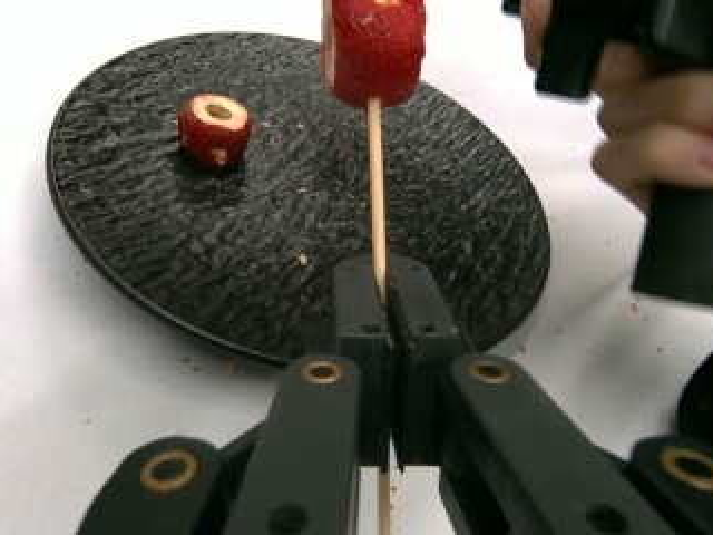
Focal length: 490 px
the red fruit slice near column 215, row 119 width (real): 2.9 centimeters
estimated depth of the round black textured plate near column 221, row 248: 17.3 centimeters
